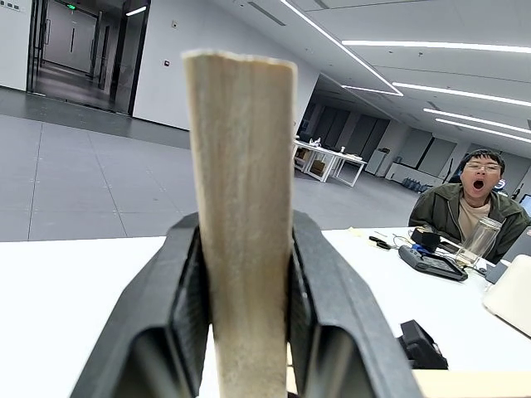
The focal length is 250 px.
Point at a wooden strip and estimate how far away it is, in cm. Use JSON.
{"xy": [241, 95], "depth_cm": 5.7}
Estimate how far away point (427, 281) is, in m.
0.727
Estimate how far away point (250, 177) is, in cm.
6.1
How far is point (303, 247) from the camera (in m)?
0.067
